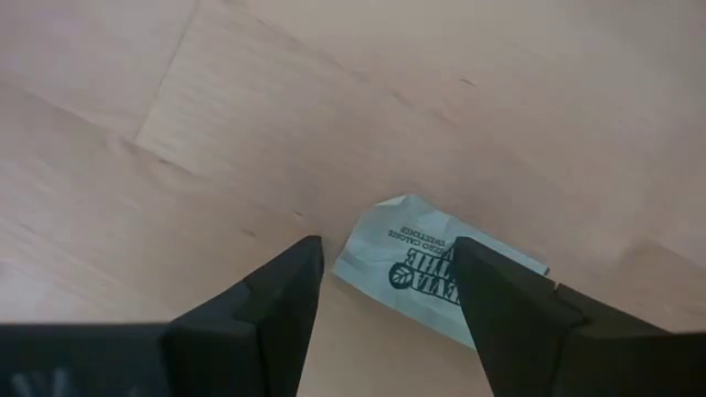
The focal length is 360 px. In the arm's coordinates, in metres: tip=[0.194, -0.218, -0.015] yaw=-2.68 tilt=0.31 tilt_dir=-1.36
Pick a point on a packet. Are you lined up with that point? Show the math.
Packet: at (441, 270)
Going straight down, the gripper lands at: (387, 257)
Gap right in the image ~ 0.017 m
Gap up in the image ~ -0.004 m
Image right, in the arm's axes = (cos(yaw), sin(yaw)) = (cos(-2.68), sin(-2.68)) = (-0.895, -0.445)
Image up, in the arm's axes = (-sin(yaw), cos(yaw)) = (0.445, -0.895)
Move = gap right * image right + gap up * image up = 0.017 * (-0.895, -0.445) + (-0.004) * (0.445, -0.895) = (-0.017, -0.004) m
New position = tip + move = (0.194, -0.218) + (-0.017, -0.004) = (0.177, -0.222) m
Length of the move = sqrt((-0.017)**2 + (-0.004)**2) = 0.017 m
Lined up (within 0.02 m)? 0.017 < 0.02, so yes
